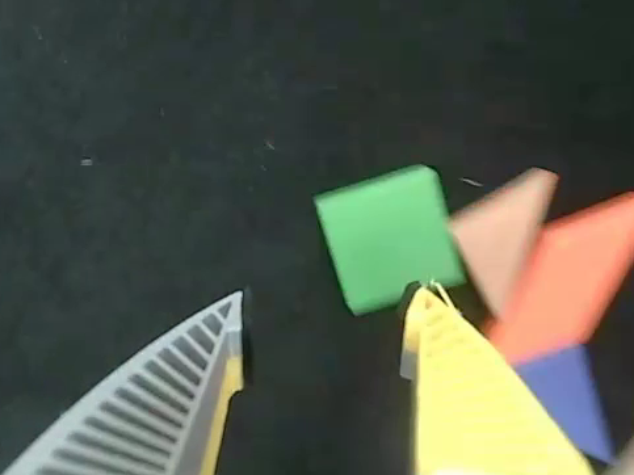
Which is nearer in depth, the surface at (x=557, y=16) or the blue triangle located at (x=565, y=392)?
surface at (x=557, y=16)
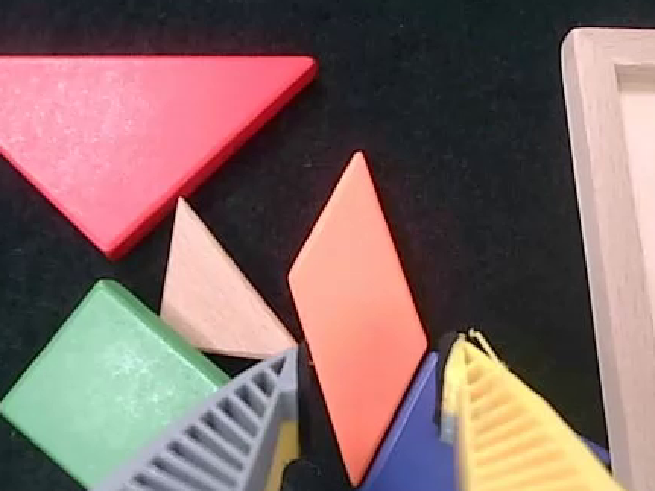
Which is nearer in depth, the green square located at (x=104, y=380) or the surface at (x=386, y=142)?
green square located at (x=104, y=380)
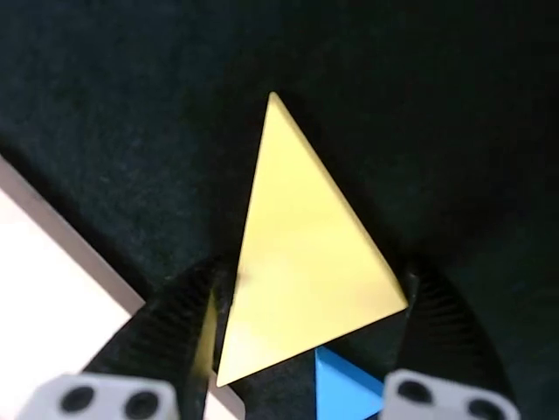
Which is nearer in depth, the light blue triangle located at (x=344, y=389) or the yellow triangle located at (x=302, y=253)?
yellow triangle
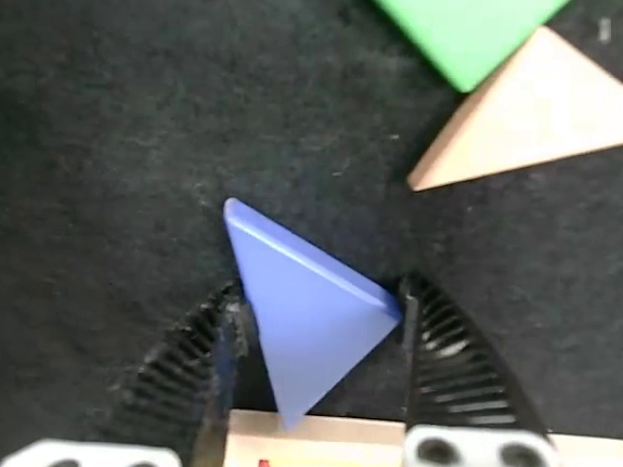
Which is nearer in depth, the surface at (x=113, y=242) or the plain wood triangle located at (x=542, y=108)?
plain wood triangle located at (x=542, y=108)
